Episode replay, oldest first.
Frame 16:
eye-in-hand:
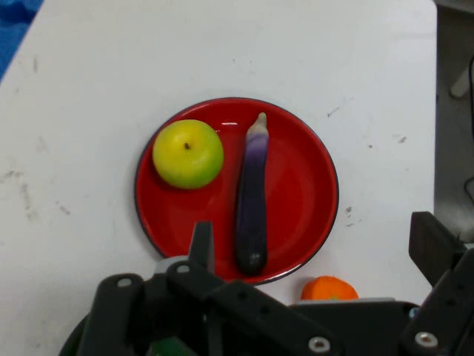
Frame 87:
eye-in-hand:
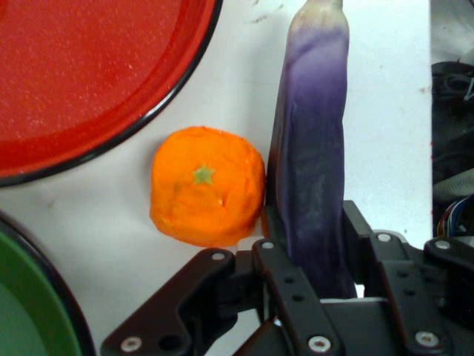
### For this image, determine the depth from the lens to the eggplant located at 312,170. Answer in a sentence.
In this image, the depth of the eggplant located at 312,170 is roughly 7.2 in.

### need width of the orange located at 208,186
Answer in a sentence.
From the image, the width of the orange located at 208,186 is estimated at 2.0 in.

